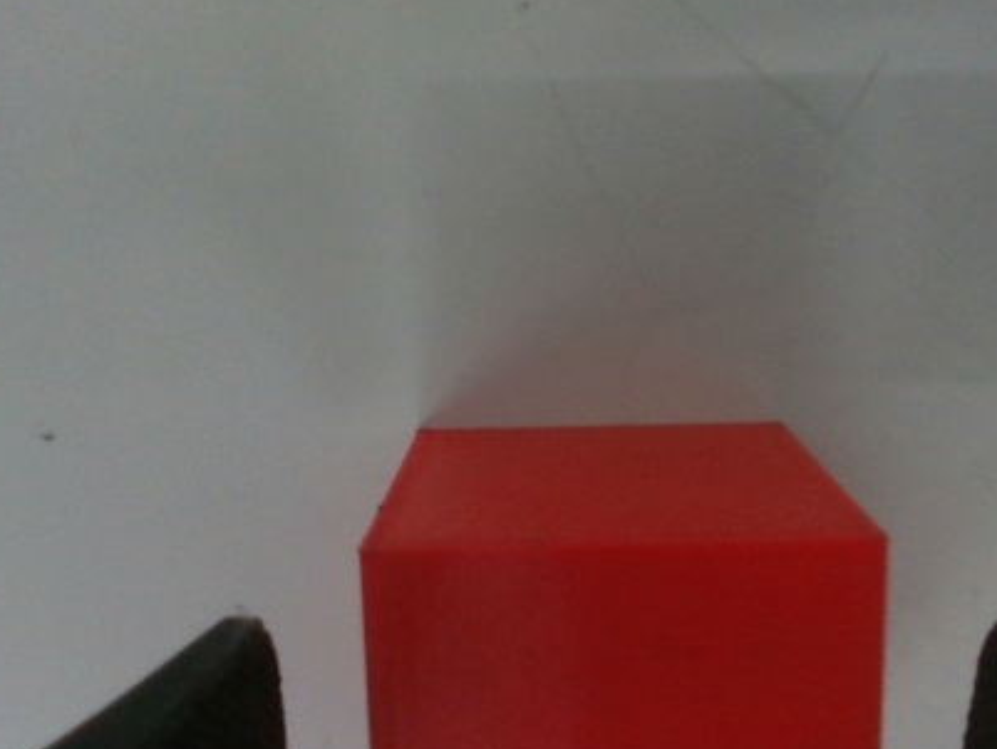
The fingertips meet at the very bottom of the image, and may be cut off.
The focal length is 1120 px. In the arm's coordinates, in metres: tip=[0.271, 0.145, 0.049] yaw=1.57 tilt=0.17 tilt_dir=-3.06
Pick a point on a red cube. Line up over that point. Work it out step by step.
Red cube: at (623, 628)
Where the gripper would land: (623, 714)
Offset right in the picture ≈ 0.000 m
Offset up in the picture ≈ 0.012 m
Picture right, in the arm's axes = (cos(yaw), sin(yaw)) = (cos(1.57), sin(1.57)) = (0.001, 1.000)
Picture up, in the arm's axes = (-sin(yaw), cos(yaw)) = (-1.000, 0.001)
Move = offset right × picture right + offset up × picture up = 0.000 × (0.001, 1.000) + 0.012 × (-1.000, 0.001) = (-0.012, 0.000) m
New position = tip + move = (0.271, 0.145) + (-0.012, 0.000) = (0.259, 0.145) m
Length of the move = √((-0.012)² + 0.000²) = 0.012 m
Lined up to begin with (within 0.02 m)? 0.012 < 0.02, so yes
